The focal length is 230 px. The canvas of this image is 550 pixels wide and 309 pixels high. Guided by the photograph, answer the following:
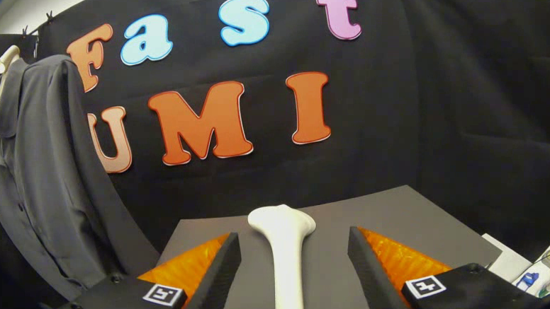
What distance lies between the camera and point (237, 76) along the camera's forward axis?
785mm

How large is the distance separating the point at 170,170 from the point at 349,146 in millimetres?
764

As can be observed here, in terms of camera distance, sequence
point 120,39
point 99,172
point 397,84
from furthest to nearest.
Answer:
point 397,84 → point 120,39 → point 99,172

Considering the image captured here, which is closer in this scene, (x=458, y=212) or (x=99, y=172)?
(x=99, y=172)

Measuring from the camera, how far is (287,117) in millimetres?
881

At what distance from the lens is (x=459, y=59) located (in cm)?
64.0

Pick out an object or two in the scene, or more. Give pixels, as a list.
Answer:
- pale hanger (4, 63)
- shirt (37, 175)
- table (399, 217)

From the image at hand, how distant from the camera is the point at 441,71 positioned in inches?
29.71

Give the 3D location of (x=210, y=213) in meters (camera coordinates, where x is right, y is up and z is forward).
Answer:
(-0.270, -0.286, 0.893)

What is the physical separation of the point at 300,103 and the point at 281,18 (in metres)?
0.421

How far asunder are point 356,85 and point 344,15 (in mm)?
383

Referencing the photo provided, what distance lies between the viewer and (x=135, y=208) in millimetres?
828

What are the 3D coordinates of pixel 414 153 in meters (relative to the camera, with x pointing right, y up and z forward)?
(0.724, -0.010, 1.029)

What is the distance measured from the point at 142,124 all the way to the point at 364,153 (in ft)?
3.145

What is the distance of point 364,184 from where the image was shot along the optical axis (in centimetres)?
106.2

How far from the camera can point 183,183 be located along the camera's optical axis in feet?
2.734

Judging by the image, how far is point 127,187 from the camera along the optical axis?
794mm

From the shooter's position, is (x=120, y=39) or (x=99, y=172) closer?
(x=99, y=172)
